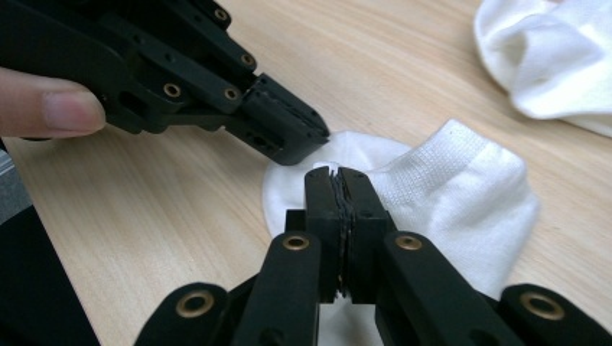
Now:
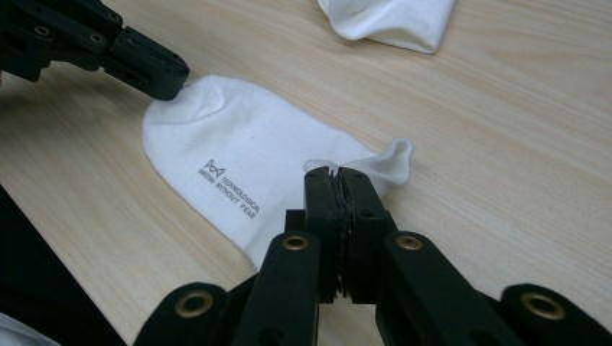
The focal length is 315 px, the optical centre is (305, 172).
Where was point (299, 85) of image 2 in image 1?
hidden
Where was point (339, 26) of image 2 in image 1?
[519, 97]
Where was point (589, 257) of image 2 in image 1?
out of view
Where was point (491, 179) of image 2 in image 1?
out of view
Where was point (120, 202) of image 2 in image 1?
hidden
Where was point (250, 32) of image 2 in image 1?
[378, 80]
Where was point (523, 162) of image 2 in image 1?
out of view
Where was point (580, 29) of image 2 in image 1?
out of view
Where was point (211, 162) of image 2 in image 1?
hidden
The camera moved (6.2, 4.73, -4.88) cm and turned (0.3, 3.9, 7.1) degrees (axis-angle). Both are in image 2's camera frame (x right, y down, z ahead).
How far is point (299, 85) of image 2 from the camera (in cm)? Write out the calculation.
Same point in image 1: hidden, so can't triangulate
Depth by eye ≈ 19.6 cm
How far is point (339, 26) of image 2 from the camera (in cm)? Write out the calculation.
Same point in image 1: (519, 97)
Lens distortion: small
Without the rotation = (519, 97) rotated by (-0.3, -3.9, -7.1) degrees = (479, 78)
Disparity in x = 479 − 339 = 140 px
Pixels from centre = 479 − 305 = 174 px
Depth = (focal length × move right − pixels from centre × move ahead) ÷ disparity = (315 × 6.2 − 174 × (-4.88)) ÷ 140 = (1953 − (-849.12)) ÷ 140 = 2802.12 ÷ 140 = 20.0 cm
